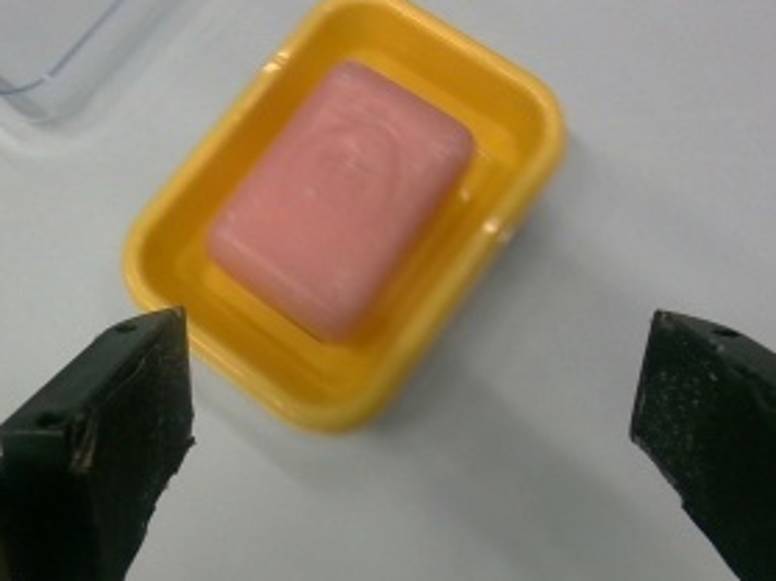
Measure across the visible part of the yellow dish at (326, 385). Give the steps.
True span ≈ 12.8 cm
Edges: (220, 369), (464, 37)
Apparent span = √((464 − 220)² + (369 − 37)²) = 412 px
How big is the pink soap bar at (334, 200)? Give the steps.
True span ≈ 7.6 cm
Edges: (265, 301), (409, 93)
Apparent span = √((409 − 265)² + (301 − 93)²) = 253 px
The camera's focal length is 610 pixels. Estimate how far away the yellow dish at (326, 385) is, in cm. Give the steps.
Depth = focal length × true span ÷ apparent span = 610 × 12.8 ÷ 412 = 19.0 cm
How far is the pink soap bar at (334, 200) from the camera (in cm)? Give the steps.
Depth = focal length × true span ÷ apparent span = 610 × 7.6 ÷ 253 = 18.3 cm
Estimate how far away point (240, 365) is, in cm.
17.4
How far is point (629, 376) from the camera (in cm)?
20.2
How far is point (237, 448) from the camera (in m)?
0.20
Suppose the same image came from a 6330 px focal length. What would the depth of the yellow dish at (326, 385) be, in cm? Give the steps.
Depth = focal length × true span ÷ apparent span = 6330 × 12.8 ÷ 412 = 196.7 cm
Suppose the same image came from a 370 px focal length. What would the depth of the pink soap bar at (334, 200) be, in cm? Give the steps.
Depth = focal length × true span ÷ apparent span = 370 × 7.6 ÷ 253 = 11.1 cm
